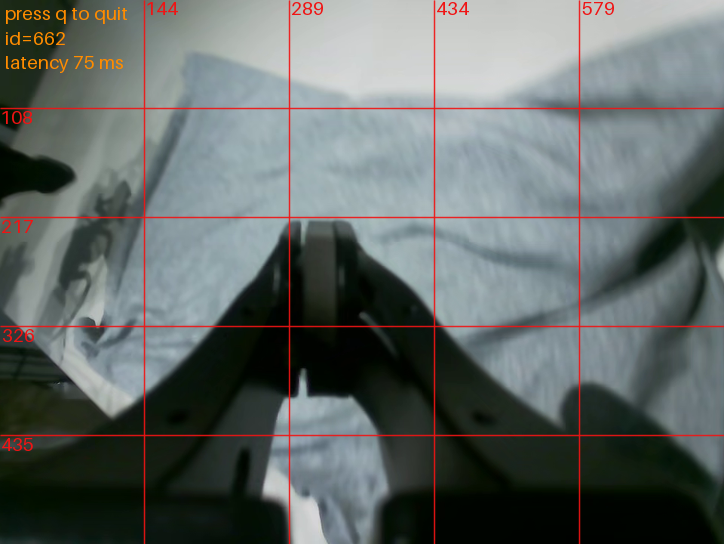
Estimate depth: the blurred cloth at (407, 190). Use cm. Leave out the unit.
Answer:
34
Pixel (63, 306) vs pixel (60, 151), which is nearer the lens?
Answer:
pixel (63, 306)
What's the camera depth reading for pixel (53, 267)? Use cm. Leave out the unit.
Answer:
60
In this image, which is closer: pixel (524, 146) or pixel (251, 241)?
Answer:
pixel (524, 146)
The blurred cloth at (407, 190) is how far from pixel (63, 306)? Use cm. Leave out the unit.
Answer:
52
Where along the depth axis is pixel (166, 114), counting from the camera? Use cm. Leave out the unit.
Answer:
57
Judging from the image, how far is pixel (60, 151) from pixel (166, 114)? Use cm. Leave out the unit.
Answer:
32
